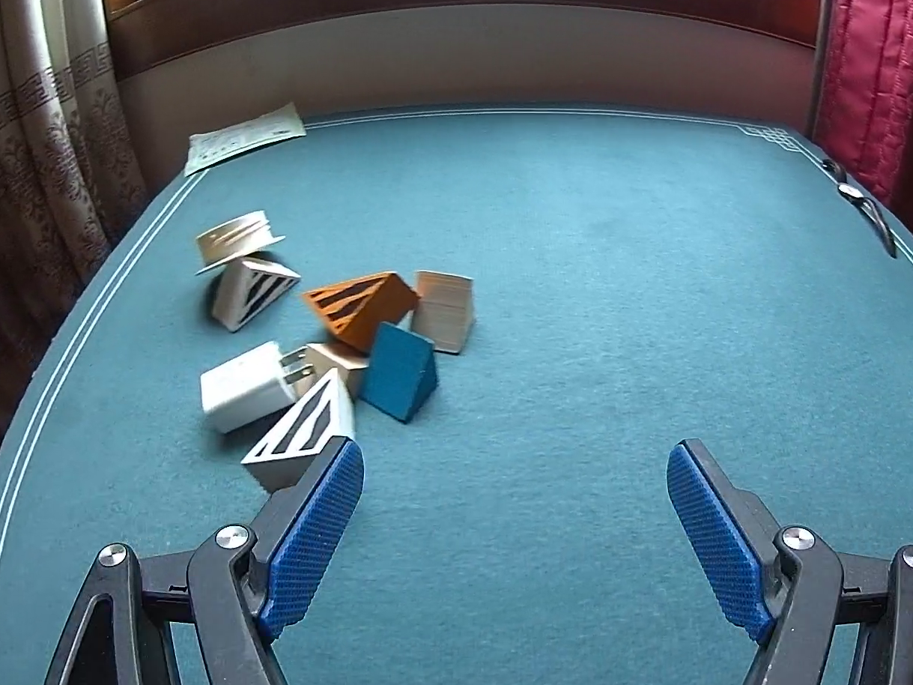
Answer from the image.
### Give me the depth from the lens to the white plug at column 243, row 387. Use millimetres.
184 millimetres

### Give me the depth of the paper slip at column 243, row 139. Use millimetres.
436 millimetres

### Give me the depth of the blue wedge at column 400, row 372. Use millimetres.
204 millimetres

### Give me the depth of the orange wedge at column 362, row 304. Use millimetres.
207 millimetres

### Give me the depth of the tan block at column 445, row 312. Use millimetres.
234 millimetres

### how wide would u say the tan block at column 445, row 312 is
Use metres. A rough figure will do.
0.03 metres

